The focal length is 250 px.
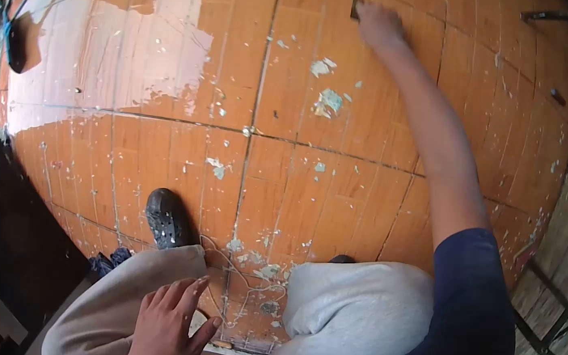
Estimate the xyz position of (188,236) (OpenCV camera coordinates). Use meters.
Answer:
(-0.248, 0.152, 0.602)

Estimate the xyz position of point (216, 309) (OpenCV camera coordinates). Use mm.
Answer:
(-223, 445, 735)

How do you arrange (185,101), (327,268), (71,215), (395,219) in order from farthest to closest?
(71,215) → (395,219) → (185,101) → (327,268)

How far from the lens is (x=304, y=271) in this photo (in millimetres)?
593

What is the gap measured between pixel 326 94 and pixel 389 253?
1.509 feet

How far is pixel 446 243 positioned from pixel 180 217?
0.57 metres

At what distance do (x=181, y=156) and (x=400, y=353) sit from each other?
590mm

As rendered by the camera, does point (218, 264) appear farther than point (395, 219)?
Yes

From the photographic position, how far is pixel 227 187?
0.60 m

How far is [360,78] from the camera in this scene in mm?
499

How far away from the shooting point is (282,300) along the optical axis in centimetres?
70.4

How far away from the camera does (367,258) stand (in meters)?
0.64

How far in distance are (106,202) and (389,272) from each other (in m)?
0.79

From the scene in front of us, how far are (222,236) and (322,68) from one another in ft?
1.60

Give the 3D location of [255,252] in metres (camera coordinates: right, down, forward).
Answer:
(-0.076, 0.202, 0.652)

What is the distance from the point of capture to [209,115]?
21.41 inches

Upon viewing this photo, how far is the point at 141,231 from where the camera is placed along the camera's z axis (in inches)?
26.09

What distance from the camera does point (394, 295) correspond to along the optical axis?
24.2 cm

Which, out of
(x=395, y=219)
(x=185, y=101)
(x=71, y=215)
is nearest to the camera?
(x=185, y=101)

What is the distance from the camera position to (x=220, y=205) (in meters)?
0.61

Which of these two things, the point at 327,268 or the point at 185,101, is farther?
the point at 185,101

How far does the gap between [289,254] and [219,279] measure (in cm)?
23.8
